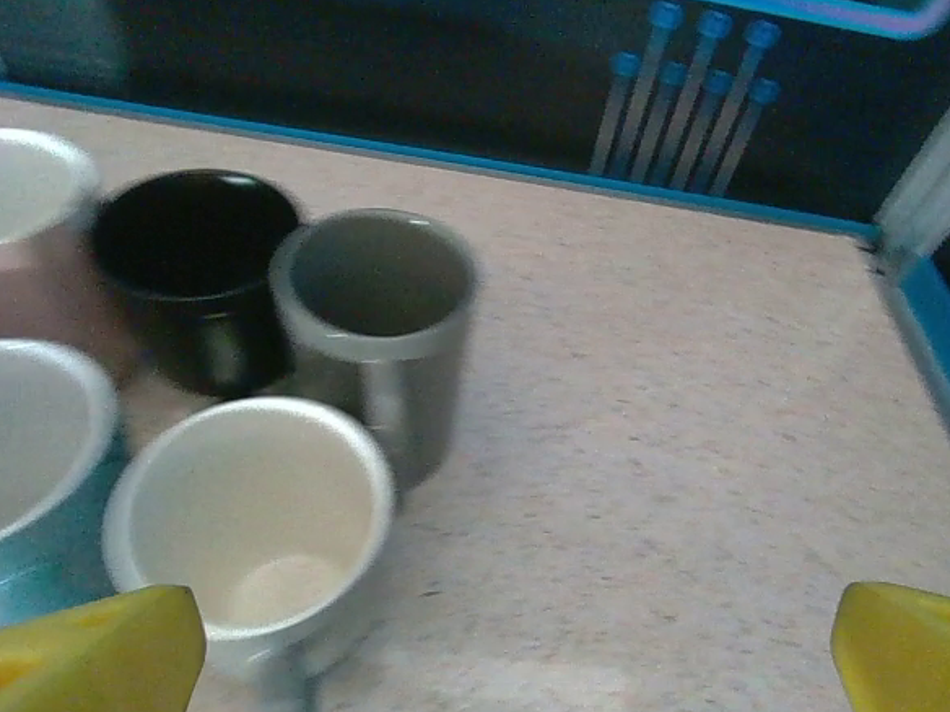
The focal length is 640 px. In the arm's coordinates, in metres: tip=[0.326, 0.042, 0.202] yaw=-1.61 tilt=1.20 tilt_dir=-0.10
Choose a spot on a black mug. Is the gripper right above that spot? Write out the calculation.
Black mug: at (197, 262)
Where the gripper would land: below the image
Offset right in the image ≈ -0.135 m
Offset up in the image ≈ 0.211 m
Image right, in the arm's axes = (cos(yaw), sin(yaw)) = (cos(-1.61), sin(-1.61)) = (-0.039, -0.999)
Image up, in the arm's axes = (-sin(yaw), cos(yaw)) = (0.999, -0.039)
Move = offset right · image right + offset up · image up = -0.135 · (-0.039, -0.999) + 0.211 · (0.999, -0.039) = (0.216, 0.127) m
New position = tip + move = (0.326, 0.042) + (0.216, 0.127) = (0.542, 0.169) m
Length of the move = √(0.216² + 0.127²) = 0.251 m
Lined up (within 0.02 m)? 0.251 ≥ 0.02, so no
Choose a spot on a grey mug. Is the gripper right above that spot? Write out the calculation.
Grey mug: at (383, 311)
Where the gripper would land: below the image
Offset right in the image ≈ -0.043 m
Offset up in the image ≈ 0.184 m
Image right, in the arm's axes = (cos(yaw), sin(yaw)) = (cos(-1.61), sin(-1.61)) = (-0.039, -0.999)
Image up, in the arm's axes = (-sin(yaw), cos(yaw)) = (0.999, -0.039)
Move = offset right · image right + offset up · image up = -0.043 · (-0.039, -0.999) + 0.184 · (0.999, -0.039) = (0.185, 0.036) m
New position = tip + move = (0.326, 0.042) + (0.185, 0.036) = (0.511, 0.078) m
Length of the move = √(0.185² + 0.036²) = 0.188 m
Lined up (within 0.02 m)? 0.188 ≥ 0.02, so no
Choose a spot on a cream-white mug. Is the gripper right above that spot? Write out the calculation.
Cream-white mug: at (252, 512)
Where the gripper would land: below the image
Offset right in the image ≈ -0.085 m
Offset up in the image ≈ 0.098 m
Image right, in the arm's axes = (cos(yaw), sin(yaw)) = (cos(-1.61), sin(-1.61)) = (-0.039, -0.999)
Image up, in the arm's axes = (-sin(yaw), cos(yaw)) = (0.999, -0.039)
Move = offset right · image right + offset up · image up = -0.085 · (-0.039, -0.999) + 0.098 · (0.999, -0.039) = (0.101, 0.081) m
New position = tip + move = (0.326, 0.042) + (0.101, 0.081) = (0.427, 0.123) m
Length of the move = √(0.101² + 0.081²) = 0.129 m
Lined up (within 0.02 m)? 0.129 ≥ 0.02, so no
